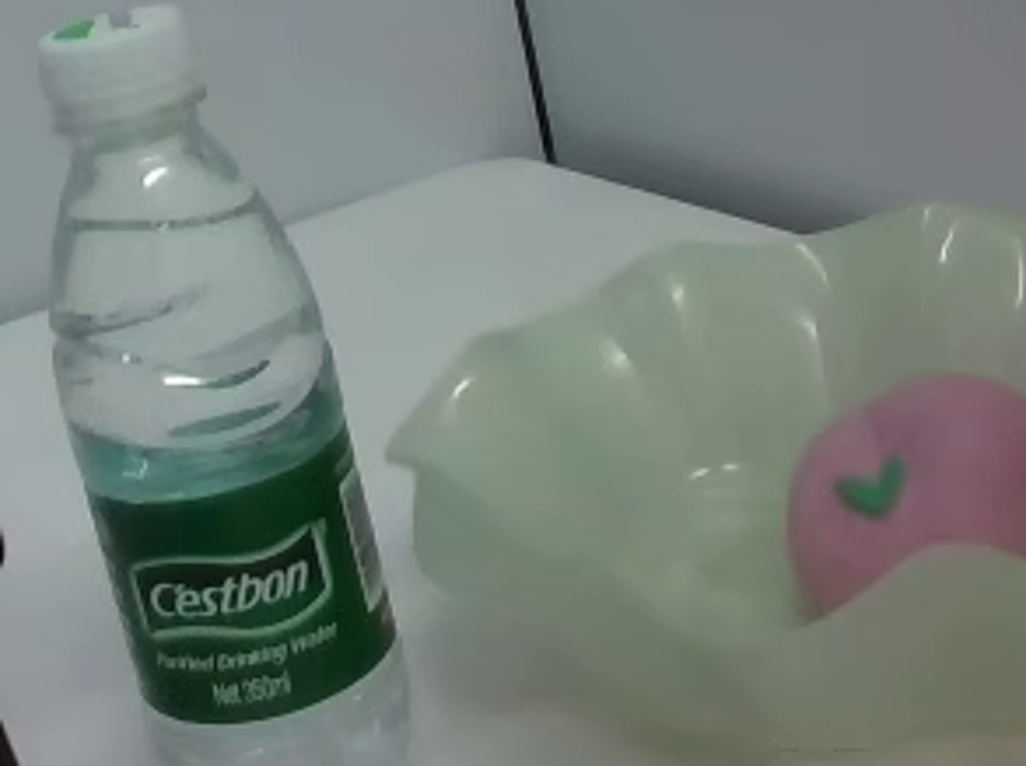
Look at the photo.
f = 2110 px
object width the green label: 5.6 cm
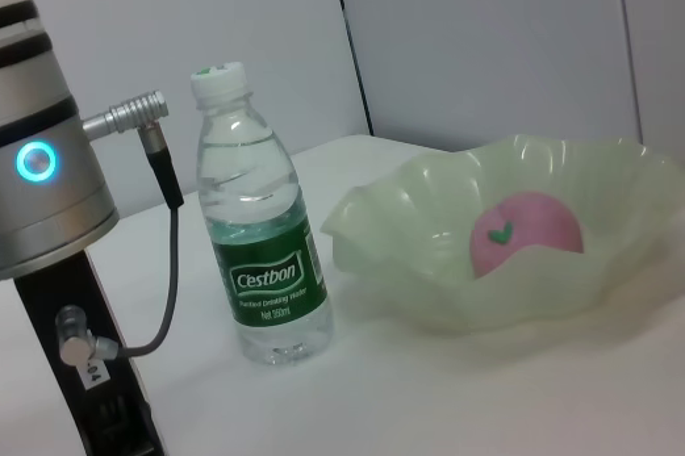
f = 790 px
object width the bottle: 5.8 cm
